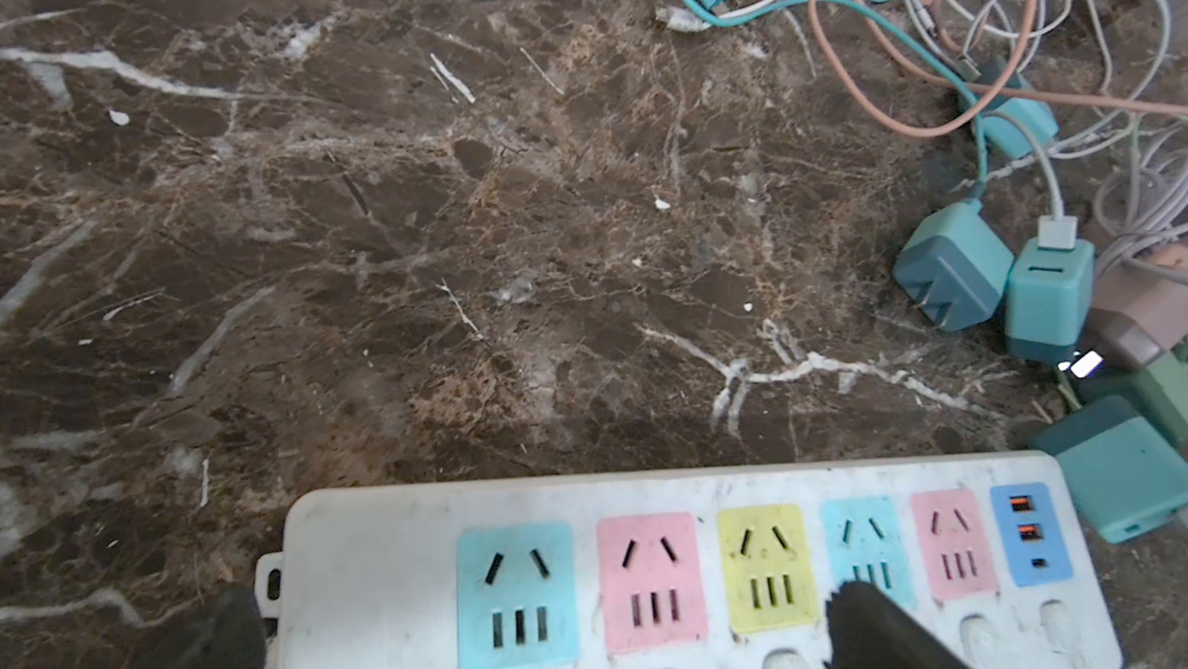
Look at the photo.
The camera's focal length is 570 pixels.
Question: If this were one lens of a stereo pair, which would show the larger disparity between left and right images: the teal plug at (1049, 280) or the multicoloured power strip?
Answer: the multicoloured power strip

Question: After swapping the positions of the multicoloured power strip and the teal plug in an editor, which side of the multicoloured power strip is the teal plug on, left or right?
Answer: left

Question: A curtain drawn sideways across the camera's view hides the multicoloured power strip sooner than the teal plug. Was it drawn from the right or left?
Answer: left

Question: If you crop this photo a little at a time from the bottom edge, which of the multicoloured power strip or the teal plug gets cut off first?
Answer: the multicoloured power strip

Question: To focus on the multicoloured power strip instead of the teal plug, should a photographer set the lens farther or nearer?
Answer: nearer

